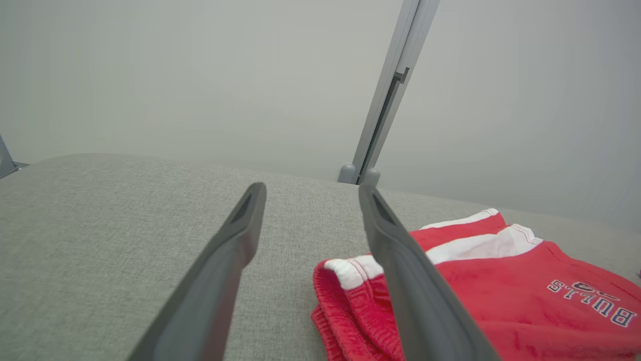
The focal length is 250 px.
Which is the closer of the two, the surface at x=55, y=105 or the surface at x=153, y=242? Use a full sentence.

Comparing the surface at x=55, y=105 and the surface at x=153, y=242, the smaller distance from the camera belongs to the surface at x=153, y=242.

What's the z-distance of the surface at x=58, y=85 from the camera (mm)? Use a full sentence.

The surface at x=58, y=85 lies at roughly 554 mm from the camera.

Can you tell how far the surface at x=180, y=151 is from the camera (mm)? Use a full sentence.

The surface at x=180, y=151 appears at a camera distance of 649 mm.

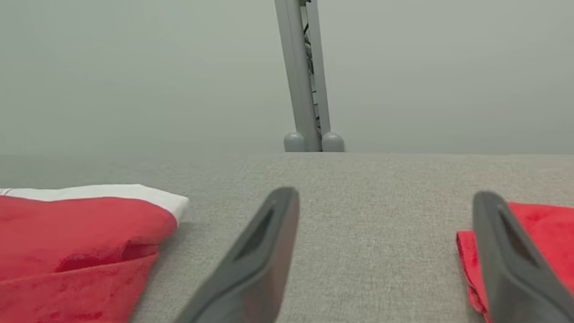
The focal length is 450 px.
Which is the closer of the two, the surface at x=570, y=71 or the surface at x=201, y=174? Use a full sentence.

Comparing the surface at x=570, y=71 and the surface at x=201, y=174, the smaller distance from the camera belongs to the surface at x=201, y=174.

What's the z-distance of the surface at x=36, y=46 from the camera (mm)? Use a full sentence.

The surface at x=36, y=46 lies at roughly 896 mm from the camera.

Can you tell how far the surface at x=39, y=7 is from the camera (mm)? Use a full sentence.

The surface at x=39, y=7 appears at a camera distance of 853 mm.

